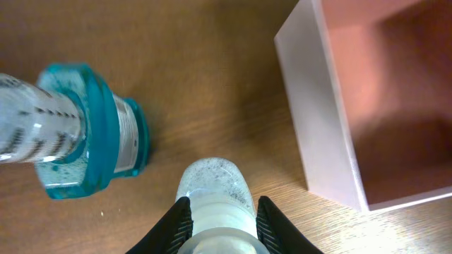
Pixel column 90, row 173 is 129 mm above the table.
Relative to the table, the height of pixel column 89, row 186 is 128 mm.
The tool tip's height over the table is 161 mm.
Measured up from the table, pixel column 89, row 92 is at 130 mm.
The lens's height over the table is 259 mm.
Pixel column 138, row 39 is 0 mm above the table.
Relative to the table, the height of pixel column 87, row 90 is 131 mm.
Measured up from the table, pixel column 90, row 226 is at 0 mm.
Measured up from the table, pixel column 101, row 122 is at 124 mm.
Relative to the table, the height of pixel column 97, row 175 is 123 mm.
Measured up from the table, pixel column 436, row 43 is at 23 mm.
